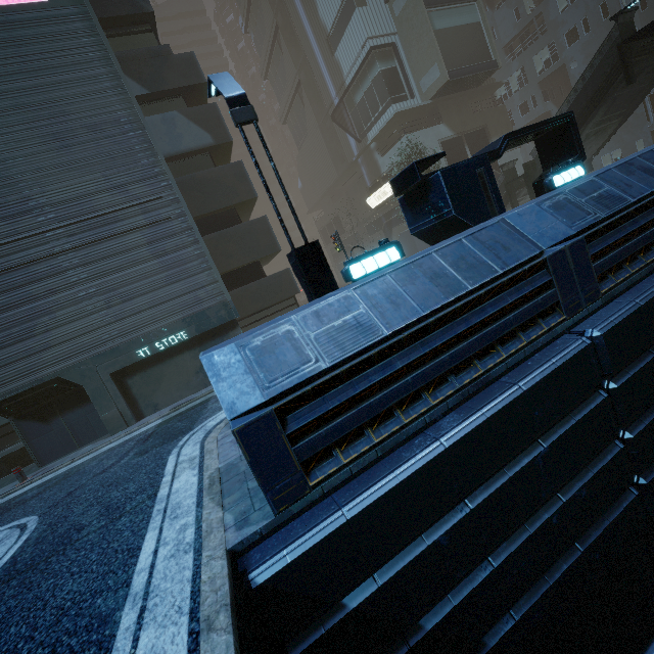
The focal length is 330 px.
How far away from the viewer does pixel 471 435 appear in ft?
14.0

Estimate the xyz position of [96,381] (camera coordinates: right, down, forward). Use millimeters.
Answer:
(-8649, 2052, 12273)

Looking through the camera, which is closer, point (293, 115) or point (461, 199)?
point (461, 199)

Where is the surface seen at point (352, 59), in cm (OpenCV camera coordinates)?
(216, -2301, 2816)

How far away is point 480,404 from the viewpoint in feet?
15.0

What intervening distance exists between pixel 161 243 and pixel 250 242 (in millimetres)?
5005

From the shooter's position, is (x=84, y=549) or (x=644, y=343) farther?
(x=644, y=343)

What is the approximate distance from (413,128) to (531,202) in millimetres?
27897

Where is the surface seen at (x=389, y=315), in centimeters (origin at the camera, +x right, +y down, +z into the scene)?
(89, -17, 463)

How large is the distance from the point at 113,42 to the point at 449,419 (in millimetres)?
21874

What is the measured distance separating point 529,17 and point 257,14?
99.0ft

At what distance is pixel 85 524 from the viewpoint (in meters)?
5.84

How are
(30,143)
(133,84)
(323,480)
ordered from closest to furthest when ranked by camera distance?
(323,480), (30,143), (133,84)

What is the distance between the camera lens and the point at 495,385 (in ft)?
16.0

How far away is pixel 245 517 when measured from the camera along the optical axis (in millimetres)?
4055

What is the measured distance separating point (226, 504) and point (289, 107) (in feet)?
156

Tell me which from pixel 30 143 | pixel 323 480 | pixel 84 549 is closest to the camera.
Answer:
pixel 323 480

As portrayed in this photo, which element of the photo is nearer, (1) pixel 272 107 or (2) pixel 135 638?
(2) pixel 135 638

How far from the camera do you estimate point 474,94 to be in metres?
29.6

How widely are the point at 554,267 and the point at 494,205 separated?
11.0 feet

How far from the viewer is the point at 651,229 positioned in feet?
21.1

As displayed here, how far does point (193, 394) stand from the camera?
13430mm

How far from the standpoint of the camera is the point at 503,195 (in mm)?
21094
